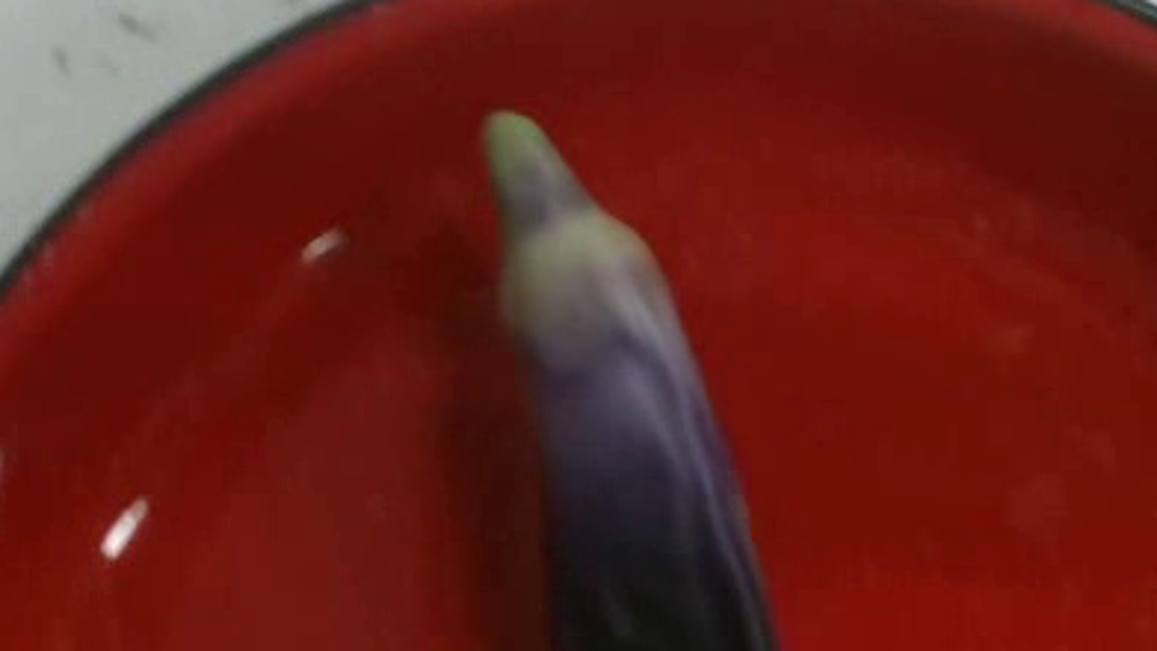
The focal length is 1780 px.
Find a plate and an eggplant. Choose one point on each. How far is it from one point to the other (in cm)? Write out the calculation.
Plate: pixel (1037, 282), depth ≈ 26.7 cm
Eggplant: pixel (637, 575), depth ≈ 24.4 cm
Gap across the image ≈ 7.3 cm
Depth gap = 26.7 − 24.4 = 2.3 cm
Straight-line distance = √(gap across the image² + depth gap²) = √(7.3² + 2.3²) = 7.7 cm
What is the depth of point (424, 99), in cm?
26.6
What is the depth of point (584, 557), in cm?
24.8
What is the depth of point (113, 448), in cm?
27.3
